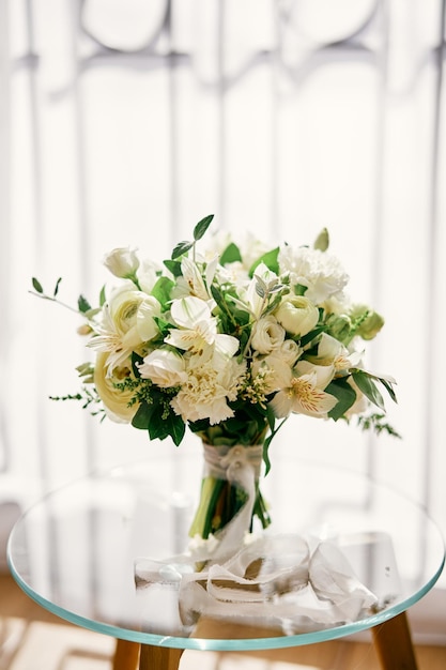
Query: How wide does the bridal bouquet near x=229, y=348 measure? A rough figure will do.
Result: 34cm
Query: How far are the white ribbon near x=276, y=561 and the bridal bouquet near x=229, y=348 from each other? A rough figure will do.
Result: 24cm
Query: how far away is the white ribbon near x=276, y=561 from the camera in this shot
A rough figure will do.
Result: 122cm
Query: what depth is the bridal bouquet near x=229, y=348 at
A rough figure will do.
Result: 112cm
